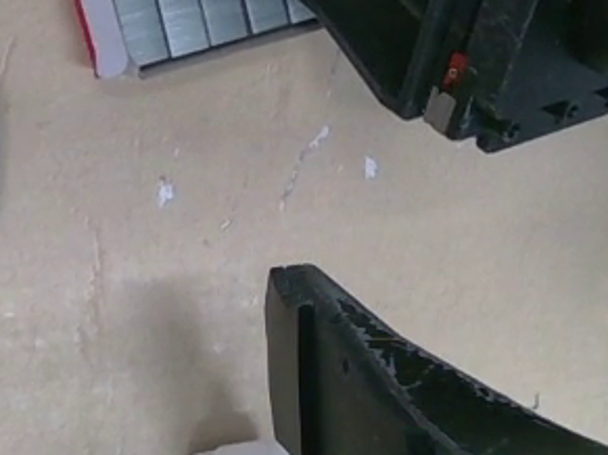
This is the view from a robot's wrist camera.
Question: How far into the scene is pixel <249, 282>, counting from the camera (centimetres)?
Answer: Roughly 28.9 centimeters.

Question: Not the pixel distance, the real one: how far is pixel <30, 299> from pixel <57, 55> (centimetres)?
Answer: Roughly 7.1 centimeters.

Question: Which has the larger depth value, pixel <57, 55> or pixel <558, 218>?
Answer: Pixel <558, 218>.

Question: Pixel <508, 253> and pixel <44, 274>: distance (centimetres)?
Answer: Roughly 16.7 centimeters.

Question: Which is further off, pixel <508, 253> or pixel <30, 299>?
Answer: Pixel <508, 253>.

